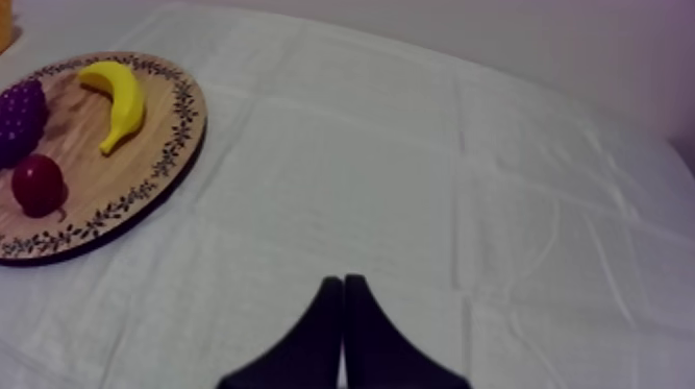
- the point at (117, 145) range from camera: 13 in
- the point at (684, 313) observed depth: 14 in
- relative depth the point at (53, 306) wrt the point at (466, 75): -14 in
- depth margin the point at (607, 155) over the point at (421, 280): 8 in
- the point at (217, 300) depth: 10 in
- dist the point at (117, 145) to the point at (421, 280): 12 in
